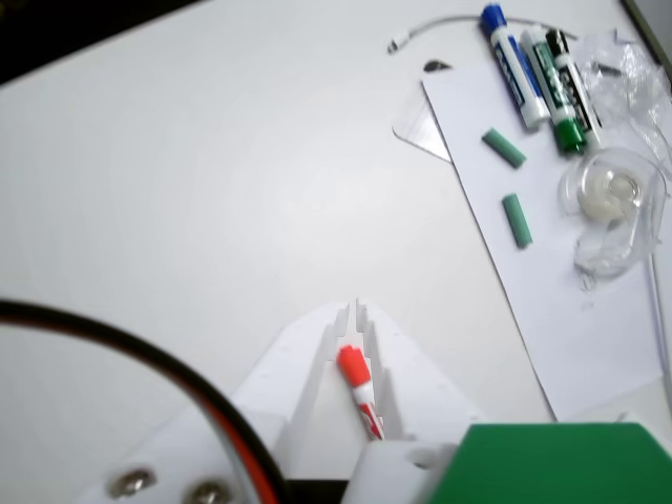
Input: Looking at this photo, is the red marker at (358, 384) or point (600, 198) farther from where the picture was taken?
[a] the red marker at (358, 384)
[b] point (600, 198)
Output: b
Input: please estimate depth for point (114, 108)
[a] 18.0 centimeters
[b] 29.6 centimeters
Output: b
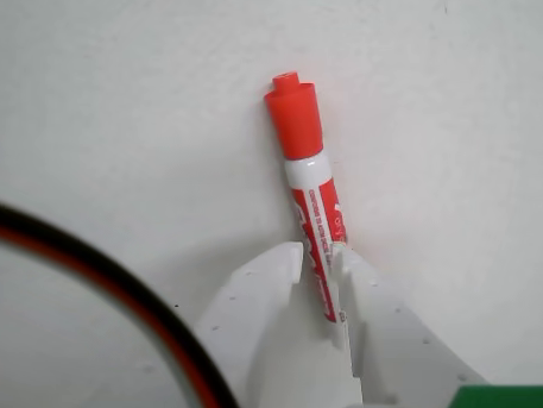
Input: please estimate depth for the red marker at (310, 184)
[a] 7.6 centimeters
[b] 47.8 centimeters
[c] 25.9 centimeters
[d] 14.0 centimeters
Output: d
